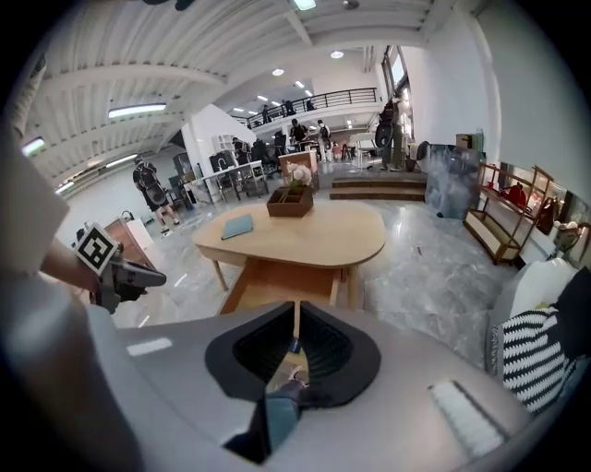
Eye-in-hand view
> Can you estimate how far the spot at [276, 282] is from the surface at [349, 178]?
Somewhere around 231 centimetres.
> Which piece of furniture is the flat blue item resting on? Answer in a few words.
The low oval table.
> What's the range from the camera to the spot at [276, 282]?
Somewhere near 48 centimetres.
> dist the surface at [217, 154] to the surface at [425, 245]?
Roughly 445 centimetres in a straight line.
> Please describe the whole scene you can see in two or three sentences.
A large, bright indoor space with white walls, a ribbed white ceiling and a shiny grey floor stretches out behind a low oval table. People and more furniture are visible further back, along with wooden steps and an upper level with a dark railing. A wooden rack stands to the right, near a black-and-white striped cushion or cloth, and gripper parts are visible in the foreground.
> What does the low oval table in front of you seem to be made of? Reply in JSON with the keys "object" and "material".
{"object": "oval table", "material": "wood"}
